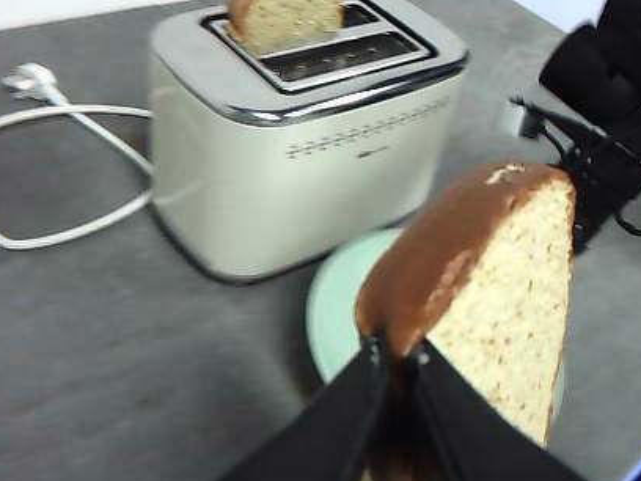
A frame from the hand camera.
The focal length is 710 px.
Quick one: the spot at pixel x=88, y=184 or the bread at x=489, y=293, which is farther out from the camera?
the spot at pixel x=88, y=184

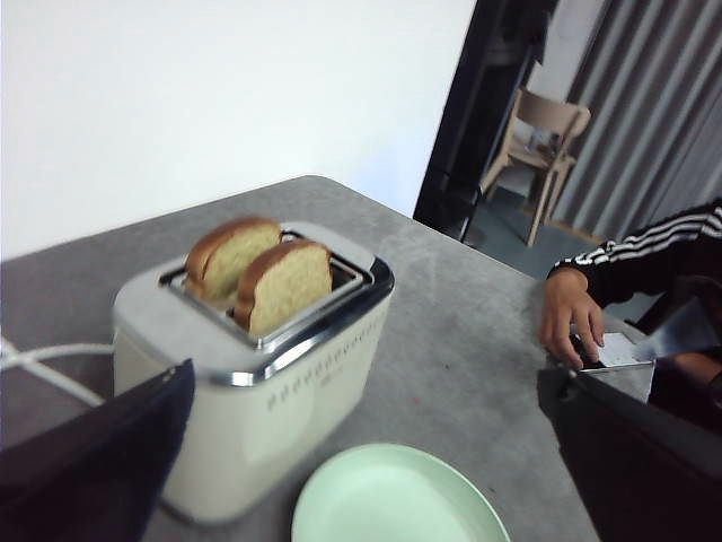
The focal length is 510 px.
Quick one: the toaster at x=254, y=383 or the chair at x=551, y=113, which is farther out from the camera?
the chair

